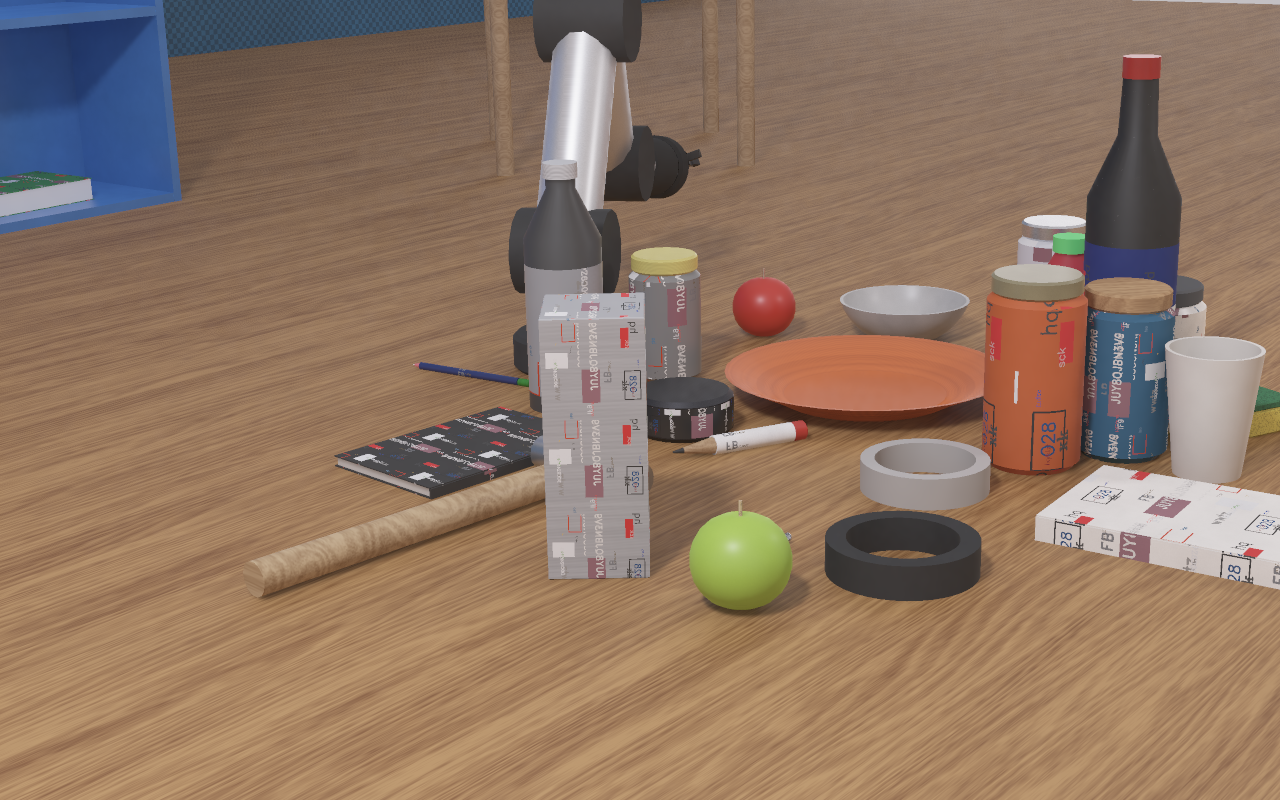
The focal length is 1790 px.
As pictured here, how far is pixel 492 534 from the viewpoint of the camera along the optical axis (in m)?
1.29

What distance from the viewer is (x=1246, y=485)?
1.35 m

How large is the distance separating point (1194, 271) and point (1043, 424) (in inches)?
30.41

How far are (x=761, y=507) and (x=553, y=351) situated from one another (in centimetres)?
25.1

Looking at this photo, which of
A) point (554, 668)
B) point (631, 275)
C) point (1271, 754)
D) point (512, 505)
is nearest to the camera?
point (1271, 754)

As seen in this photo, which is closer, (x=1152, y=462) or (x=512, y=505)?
(x=512, y=505)

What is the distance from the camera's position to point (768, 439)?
57.46 inches

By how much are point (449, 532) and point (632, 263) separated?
0.43 metres

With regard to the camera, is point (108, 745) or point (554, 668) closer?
point (108, 745)

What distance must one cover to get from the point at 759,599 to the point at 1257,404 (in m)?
0.55

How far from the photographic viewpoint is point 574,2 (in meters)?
1.69

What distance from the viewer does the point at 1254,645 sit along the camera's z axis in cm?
107.8

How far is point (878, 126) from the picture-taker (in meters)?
3.22

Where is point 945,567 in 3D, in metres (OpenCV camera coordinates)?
(0.196, 0.108, 1.152)

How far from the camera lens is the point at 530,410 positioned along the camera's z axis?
5.181ft

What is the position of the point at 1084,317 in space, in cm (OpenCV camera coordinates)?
(33.7, -6.3, 135.9)

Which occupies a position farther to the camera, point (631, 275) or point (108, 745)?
point (631, 275)

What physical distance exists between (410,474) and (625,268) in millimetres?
785

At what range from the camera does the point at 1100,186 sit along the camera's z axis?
146.8cm

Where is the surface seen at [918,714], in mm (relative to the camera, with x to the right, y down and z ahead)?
(155, 176, 1001)

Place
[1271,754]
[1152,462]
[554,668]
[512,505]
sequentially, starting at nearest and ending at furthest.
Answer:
[1271,754] < [554,668] < [512,505] < [1152,462]

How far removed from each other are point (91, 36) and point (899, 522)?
1.85 metres

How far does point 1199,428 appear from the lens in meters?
1.34
